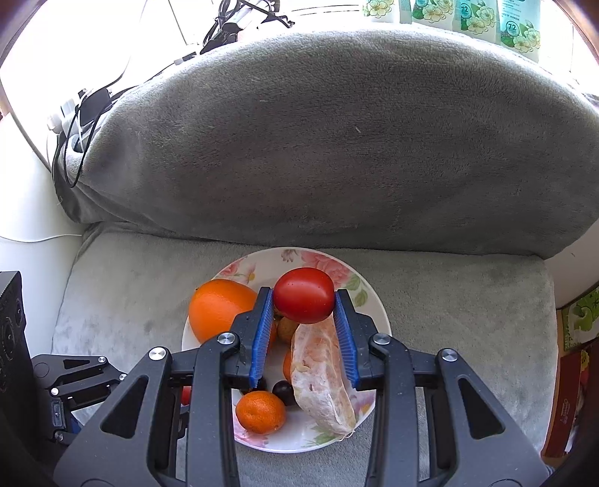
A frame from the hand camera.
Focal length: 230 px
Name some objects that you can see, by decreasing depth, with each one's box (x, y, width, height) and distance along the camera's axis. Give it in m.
1. brown round fruit: [277, 317, 22, 28]; 0.172 m
2. orange fruit: [283, 350, 9, 33]; 0.154 m
3. orange fruit: [188, 279, 69, 64]; 0.152 m
4. dark round grape: [272, 380, 25, 26]; 0.150 m
5. floral white plate: [182, 247, 209, 206]; 0.127 m
6. orange fruit: [235, 391, 51, 43]; 0.123 m
7. peeled pomelo segment: [290, 316, 66, 119]; 0.117 m

